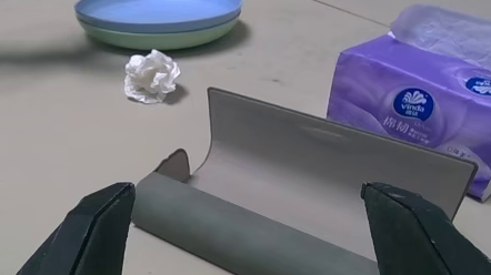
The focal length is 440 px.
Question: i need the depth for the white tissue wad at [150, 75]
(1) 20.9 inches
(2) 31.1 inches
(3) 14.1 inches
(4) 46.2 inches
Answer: 3

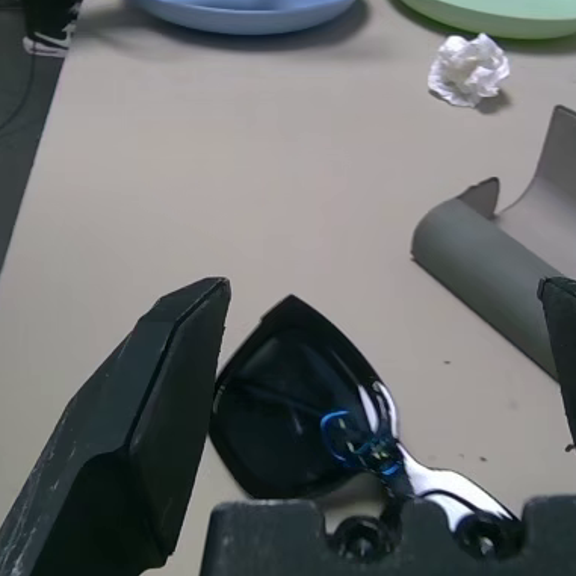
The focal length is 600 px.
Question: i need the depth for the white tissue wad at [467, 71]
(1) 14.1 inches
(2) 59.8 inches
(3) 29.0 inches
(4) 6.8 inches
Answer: 1

